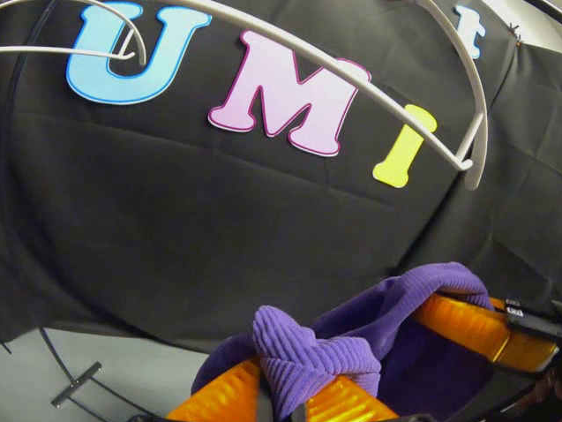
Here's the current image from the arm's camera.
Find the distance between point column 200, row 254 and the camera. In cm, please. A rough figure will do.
70 cm
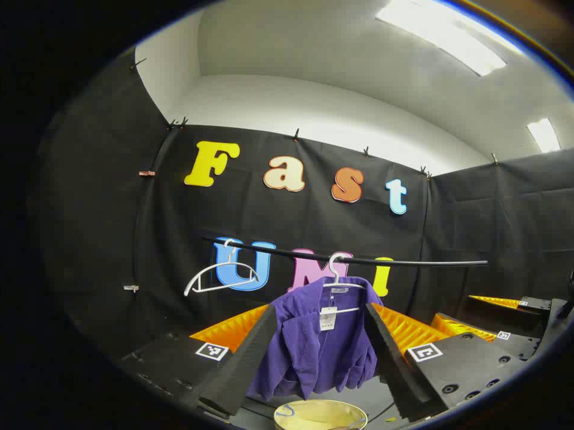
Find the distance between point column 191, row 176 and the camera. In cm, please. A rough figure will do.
103 cm
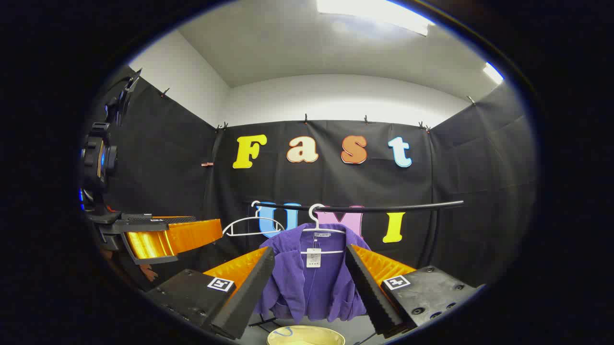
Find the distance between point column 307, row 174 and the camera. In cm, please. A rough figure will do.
103 cm
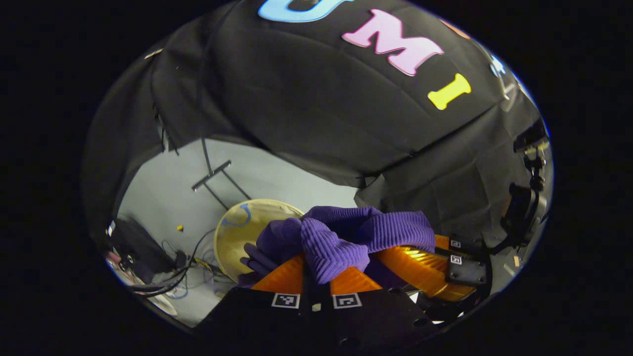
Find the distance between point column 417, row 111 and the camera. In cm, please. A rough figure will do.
50 cm
